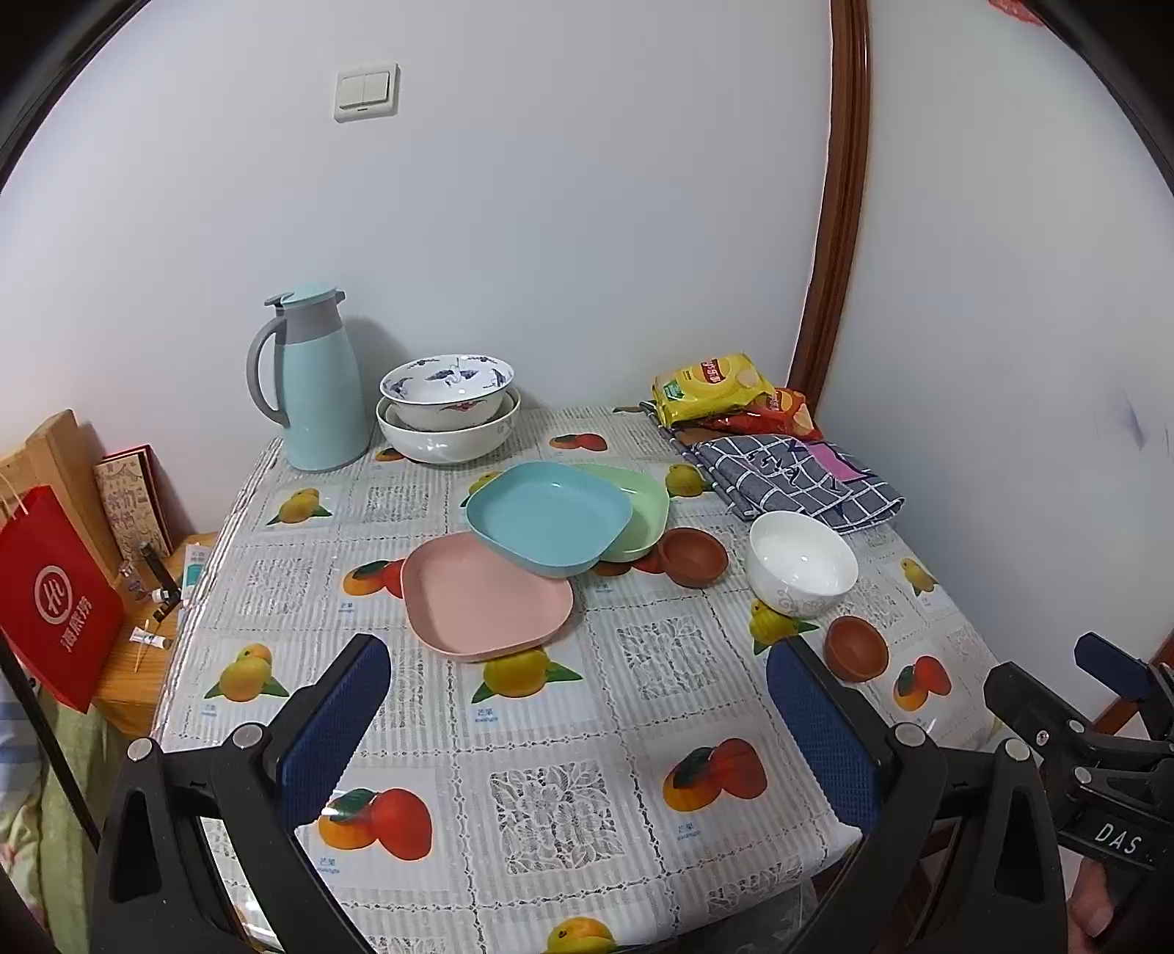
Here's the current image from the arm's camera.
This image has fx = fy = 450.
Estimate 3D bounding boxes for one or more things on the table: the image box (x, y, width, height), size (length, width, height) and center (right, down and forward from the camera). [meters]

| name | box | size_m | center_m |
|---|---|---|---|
| small brown bowl | [657, 528, 72, 61] | [0.065, 0.065, 0.029] | [0.104, 0.086, 0.436] |

